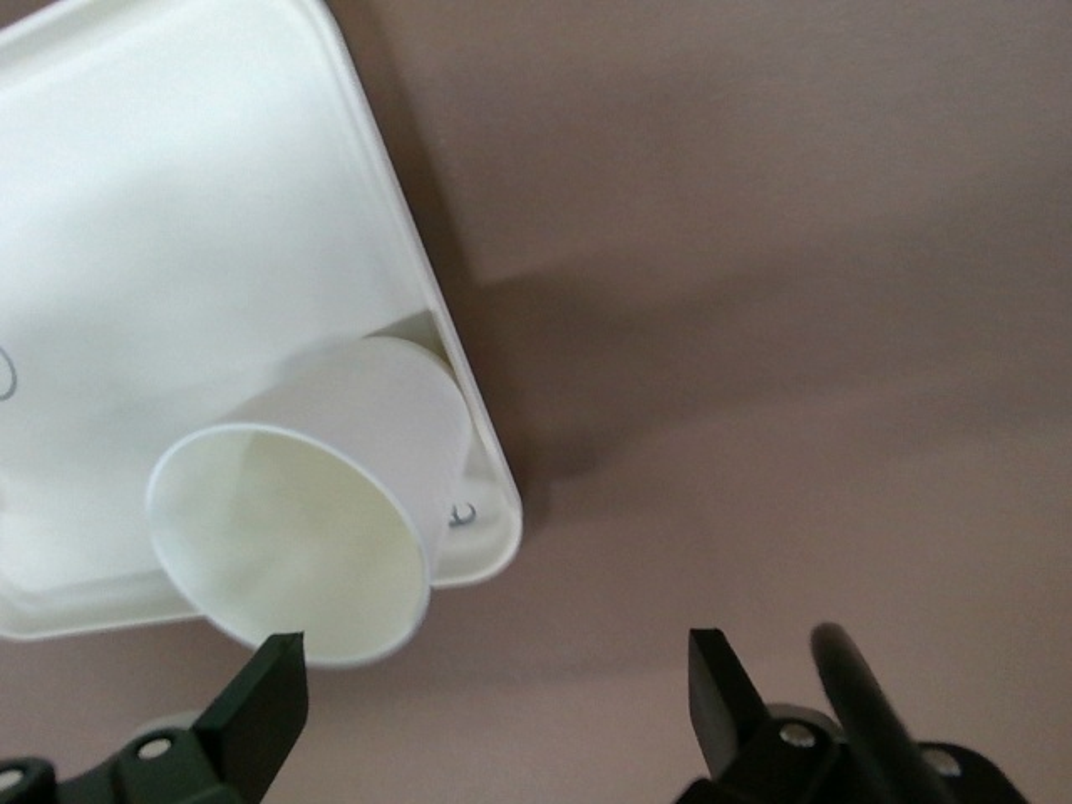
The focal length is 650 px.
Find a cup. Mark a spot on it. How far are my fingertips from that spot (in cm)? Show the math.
Where the fingertips would meet: pixel (496, 640), depth ≈ 16.4 cm
Cup: pixel (273, 548), depth ≈ 17.8 cm
Ahead = object depth − fingertip depth = 17.8 − 16.4 = 1.4 cm
Right of the fingertips ≈ -6.2 cm
Down from the fingertips ≈ -2.0 cm
Total distance = √(ahead² + right² + down²) = √(1.4² + (-6.2)² + (-2.0)²) = 6.7 cm
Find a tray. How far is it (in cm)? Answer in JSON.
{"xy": [206, 226], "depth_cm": 21.6}
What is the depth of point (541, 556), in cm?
26.2
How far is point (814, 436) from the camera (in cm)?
21.8
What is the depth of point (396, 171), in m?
0.201
